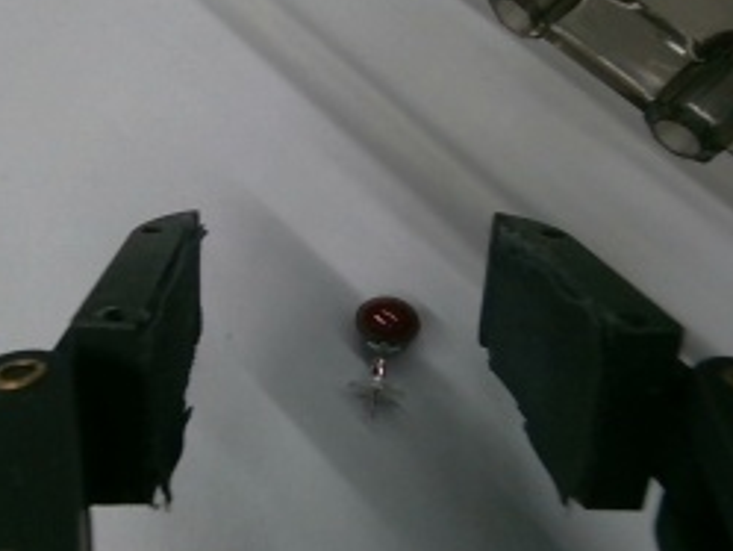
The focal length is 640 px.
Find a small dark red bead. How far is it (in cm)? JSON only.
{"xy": [390, 322], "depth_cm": 11.1}
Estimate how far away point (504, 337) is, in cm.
8.8
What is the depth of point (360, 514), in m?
0.109
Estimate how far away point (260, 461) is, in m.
0.114
